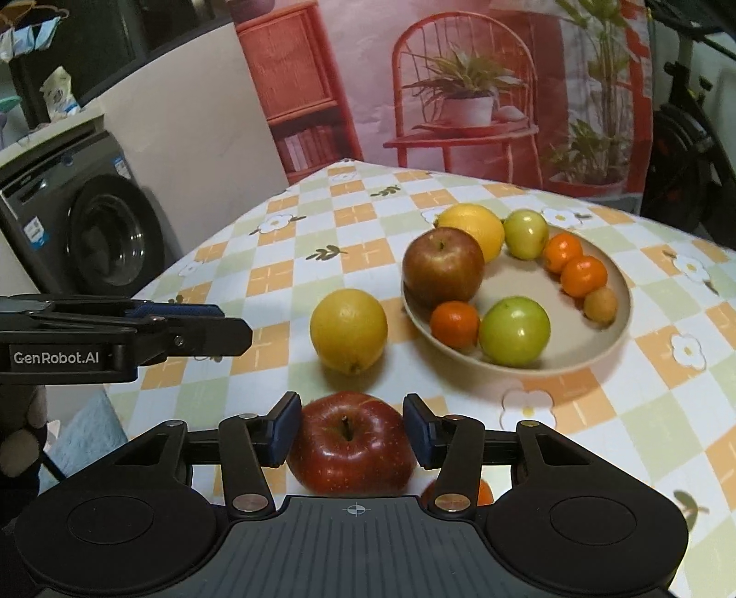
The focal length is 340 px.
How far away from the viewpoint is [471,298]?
0.841 ft

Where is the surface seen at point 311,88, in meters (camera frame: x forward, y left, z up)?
(0.705, 0.101, 0.577)

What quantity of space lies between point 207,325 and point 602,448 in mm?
234

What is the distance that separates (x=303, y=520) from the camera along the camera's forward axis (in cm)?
5.2

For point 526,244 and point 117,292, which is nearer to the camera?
point 526,244

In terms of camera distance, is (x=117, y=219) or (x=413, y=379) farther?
(x=117, y=219)

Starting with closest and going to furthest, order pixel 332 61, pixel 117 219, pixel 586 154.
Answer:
pixel 332 61, pixel 586 154, pixel 117 219

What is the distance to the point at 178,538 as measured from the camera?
41 millimetres

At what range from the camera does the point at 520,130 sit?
0.78 meters

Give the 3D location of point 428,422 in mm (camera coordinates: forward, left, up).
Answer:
(105, -24, -32)

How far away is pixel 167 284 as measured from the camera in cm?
44.4

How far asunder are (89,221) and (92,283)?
0.27m

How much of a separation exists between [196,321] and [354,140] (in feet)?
2.68

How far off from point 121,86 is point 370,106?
96.5 centimetres

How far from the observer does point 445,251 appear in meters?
0.24

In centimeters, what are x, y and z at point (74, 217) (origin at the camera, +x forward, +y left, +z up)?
(73.5, 82.7, 30.8)

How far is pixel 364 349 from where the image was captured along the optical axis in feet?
0.75

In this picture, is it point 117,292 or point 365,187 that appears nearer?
point 365,187

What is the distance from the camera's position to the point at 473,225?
0.898 ft

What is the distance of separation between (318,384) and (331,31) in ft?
2.69

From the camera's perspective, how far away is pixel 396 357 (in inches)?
10.16

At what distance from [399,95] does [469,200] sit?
51.8cm

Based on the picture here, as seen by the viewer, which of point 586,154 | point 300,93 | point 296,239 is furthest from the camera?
point 586,154
